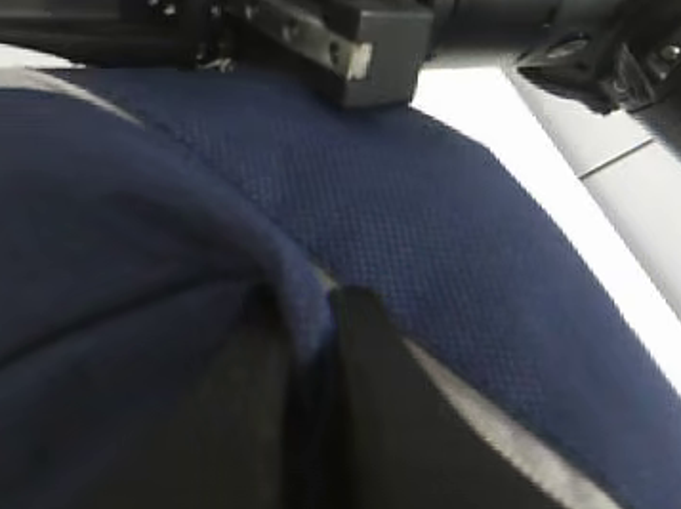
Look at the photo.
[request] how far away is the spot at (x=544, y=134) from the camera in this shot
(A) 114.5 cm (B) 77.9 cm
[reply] B
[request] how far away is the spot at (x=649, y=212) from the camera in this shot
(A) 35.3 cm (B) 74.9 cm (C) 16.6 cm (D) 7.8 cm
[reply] B
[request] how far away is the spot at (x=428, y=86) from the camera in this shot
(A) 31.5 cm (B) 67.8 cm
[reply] B
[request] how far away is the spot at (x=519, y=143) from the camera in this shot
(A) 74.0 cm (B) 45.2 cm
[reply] A
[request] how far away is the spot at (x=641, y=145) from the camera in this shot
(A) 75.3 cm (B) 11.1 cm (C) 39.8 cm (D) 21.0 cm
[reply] A
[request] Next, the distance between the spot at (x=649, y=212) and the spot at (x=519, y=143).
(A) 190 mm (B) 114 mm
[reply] B
